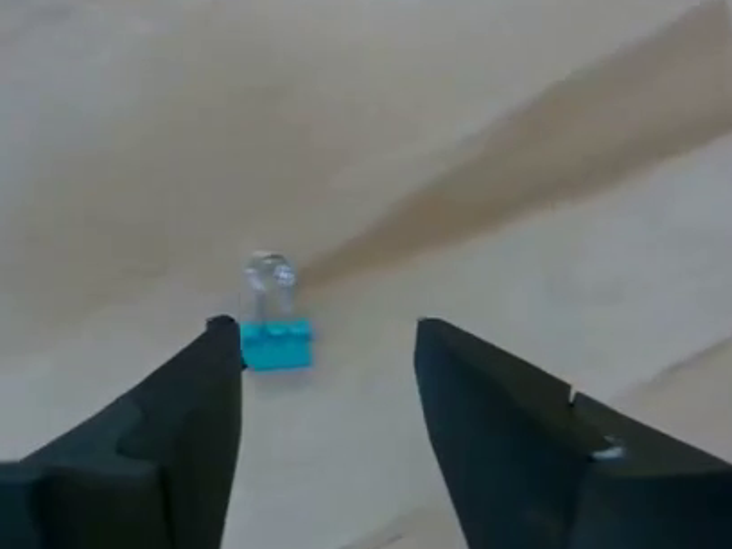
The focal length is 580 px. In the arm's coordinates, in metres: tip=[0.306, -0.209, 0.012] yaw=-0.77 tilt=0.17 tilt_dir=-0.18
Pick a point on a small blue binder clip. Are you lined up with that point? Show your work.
Small blue binder clip: pixel (277, 332)
Where the gripper would land: (312, 297)
Error right in the image: about -0.009 m
Error up in the image: about -0.006 m
Image right, in the arm's axes = (cos(yaw), sin(yaw)) = (cos(-0.77), sin(-0.77)) = (0.718, -0.696)
Image up, in the arm's axes = (-sin(yaw), cos(yaw)) = (0.696, 0.718)
Move = error right * image right + error up * image up = -0.009 * (0.718, -0.696) + (-0.006) * (0.696, 0.718) = (-0.011, 0.002) m
New position = tip + move = (0.306, -0.209) + (-0.011, 0.002) = (0.295, -0.207) m
Distance to move = sqrt((-0.011)^2 + 0.002^2) = 0.011 m
Lined up (within 0.02 m)? 0.011 < 0.02, so yes
